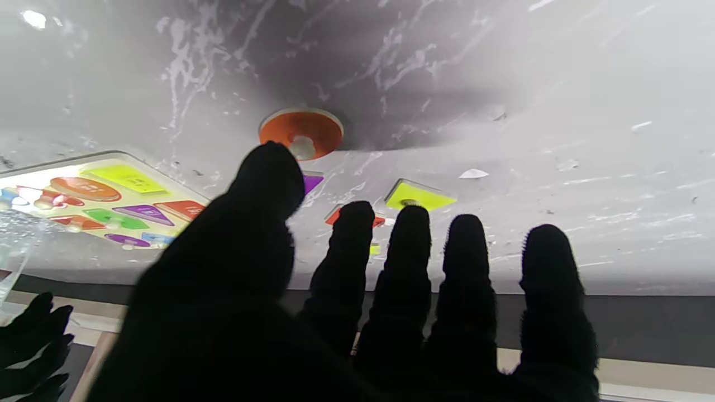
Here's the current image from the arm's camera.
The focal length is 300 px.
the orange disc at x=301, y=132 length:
4.8 centimetres.
